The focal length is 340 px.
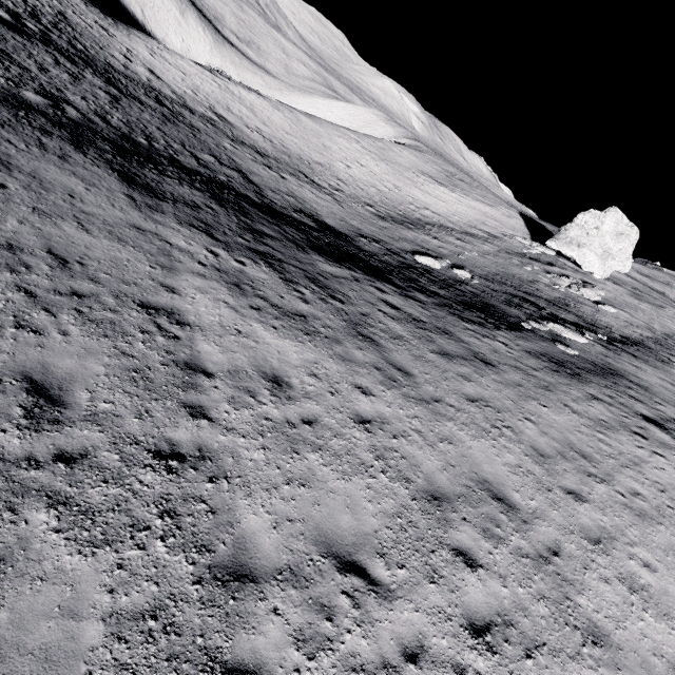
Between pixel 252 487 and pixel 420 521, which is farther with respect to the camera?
pixel 420 521

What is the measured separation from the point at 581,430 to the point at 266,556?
1064 cm

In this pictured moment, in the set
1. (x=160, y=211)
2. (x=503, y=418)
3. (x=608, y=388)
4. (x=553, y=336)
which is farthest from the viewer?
(x=553, y=336)

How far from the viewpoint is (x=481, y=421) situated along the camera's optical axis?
962cm

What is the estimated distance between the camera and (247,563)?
16.6ft

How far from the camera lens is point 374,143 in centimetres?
4966

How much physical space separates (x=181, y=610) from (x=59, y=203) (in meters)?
11.2

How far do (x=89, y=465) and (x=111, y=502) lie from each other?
709 millimetres

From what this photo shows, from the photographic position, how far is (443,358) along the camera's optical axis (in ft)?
38.4

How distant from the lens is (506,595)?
6.09 m

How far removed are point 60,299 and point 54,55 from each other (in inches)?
923

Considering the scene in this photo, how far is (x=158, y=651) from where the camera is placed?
4.01 meters

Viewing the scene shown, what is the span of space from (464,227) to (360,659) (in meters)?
37.6

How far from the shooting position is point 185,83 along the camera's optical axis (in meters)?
32.0

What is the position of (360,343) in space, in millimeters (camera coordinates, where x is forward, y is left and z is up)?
(10672, -717, -183)

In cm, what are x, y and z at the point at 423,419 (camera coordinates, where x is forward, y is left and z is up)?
(885, -225, -214)

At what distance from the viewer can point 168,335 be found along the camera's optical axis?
25.7 feet

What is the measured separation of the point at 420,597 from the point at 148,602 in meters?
4.08

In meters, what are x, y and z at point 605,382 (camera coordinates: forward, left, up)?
(14.40, -11.45, -1.91)

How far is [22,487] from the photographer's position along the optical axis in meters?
4.63

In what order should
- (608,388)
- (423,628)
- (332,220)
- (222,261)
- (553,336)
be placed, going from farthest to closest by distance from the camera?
(332,220), (553,336), (608,388), (222,261), (423,628)

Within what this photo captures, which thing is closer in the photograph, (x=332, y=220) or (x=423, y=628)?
(x=423, y=628)

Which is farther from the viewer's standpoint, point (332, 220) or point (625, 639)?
point (332, 220)
